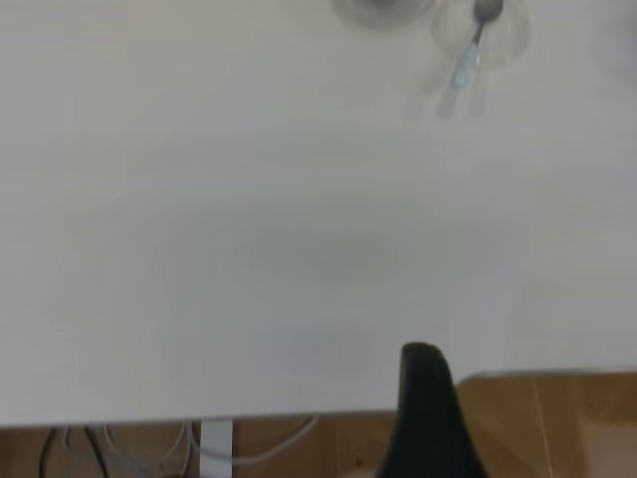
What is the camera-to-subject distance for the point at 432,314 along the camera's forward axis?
1.608ft

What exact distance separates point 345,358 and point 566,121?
291mm

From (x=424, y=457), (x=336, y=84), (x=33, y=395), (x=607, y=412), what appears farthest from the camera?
(x=607, y=412)

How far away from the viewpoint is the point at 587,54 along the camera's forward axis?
1.898ft

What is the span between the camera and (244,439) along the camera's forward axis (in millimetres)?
1552

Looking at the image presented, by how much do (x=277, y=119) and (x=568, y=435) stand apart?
4.256 feet

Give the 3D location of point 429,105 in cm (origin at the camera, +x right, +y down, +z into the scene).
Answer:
(9.5, -12.9, 55.9)

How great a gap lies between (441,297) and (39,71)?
425 millimetres

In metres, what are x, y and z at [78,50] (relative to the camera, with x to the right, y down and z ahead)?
(-0.236, -0.187, 0.587)

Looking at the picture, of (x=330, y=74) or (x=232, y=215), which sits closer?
(x=232, y=215)

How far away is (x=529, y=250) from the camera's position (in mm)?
509

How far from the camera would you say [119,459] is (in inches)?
62.73

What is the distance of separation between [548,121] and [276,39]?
0.265 meters

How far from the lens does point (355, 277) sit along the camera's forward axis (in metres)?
0.502

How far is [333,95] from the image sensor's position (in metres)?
0.565

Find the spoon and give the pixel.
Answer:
(471, 56)

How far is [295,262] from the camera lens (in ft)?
1.663

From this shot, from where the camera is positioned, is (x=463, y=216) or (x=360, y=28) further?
(x=360, y=28)
